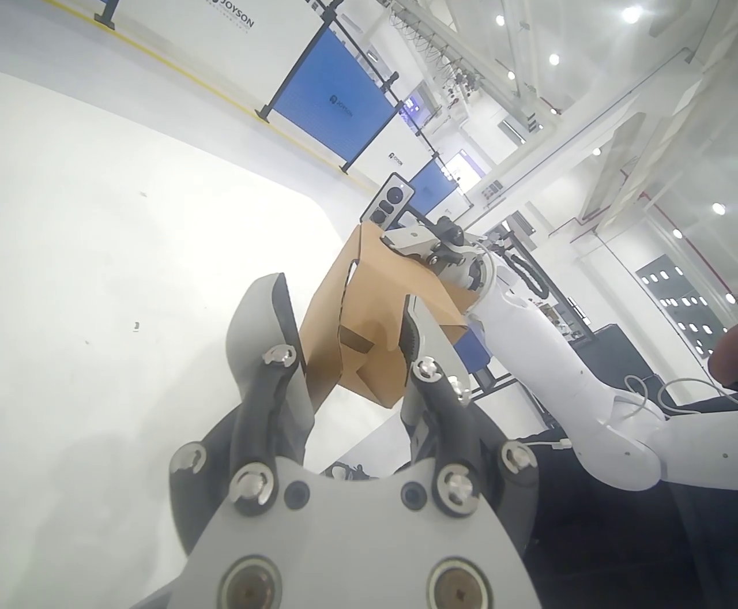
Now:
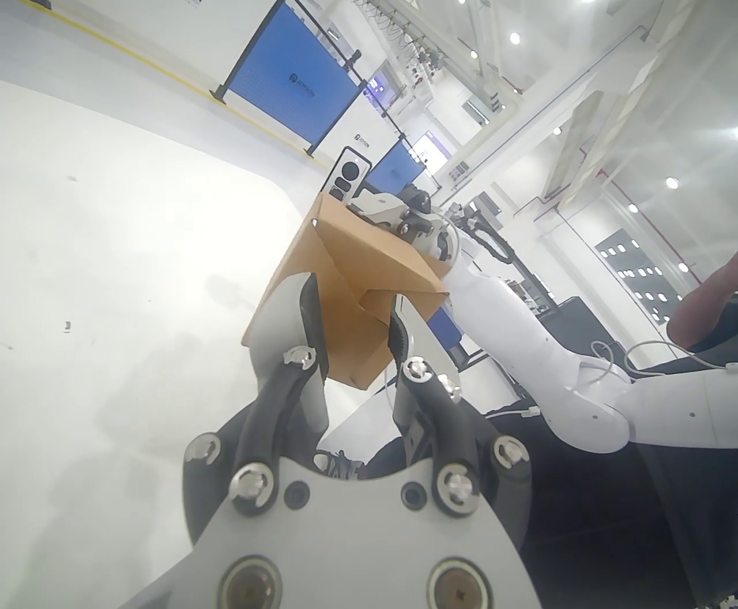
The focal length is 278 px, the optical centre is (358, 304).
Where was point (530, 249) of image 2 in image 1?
[565, 271]
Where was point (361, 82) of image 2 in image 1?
[397, 102]
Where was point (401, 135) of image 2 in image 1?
[435, 153]
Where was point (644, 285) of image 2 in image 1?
[688, 316]
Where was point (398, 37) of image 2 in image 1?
[435, 59]
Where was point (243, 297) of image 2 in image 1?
hidden
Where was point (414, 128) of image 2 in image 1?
[448, 147]
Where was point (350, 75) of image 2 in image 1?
[387, 96]
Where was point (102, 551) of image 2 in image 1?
[152, 532]
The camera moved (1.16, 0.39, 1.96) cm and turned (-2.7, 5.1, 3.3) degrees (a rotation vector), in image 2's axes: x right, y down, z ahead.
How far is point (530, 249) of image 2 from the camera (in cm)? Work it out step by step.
Match in image 1: (565, 271)
Lens distortion: small
Without the rotation = (565, 271) rotated by (2.7, -5.1, -3.3) degrees = (528, 249)
Parallax in x = 528 - 530 = -2 px, too small to triangulate
Estimated depth: about 683.6 cm
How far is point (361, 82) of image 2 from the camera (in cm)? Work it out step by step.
Match in image 1: (397, 102)
Lens distortion: too large to triangulate
Estimated depth: about 330.9 cm
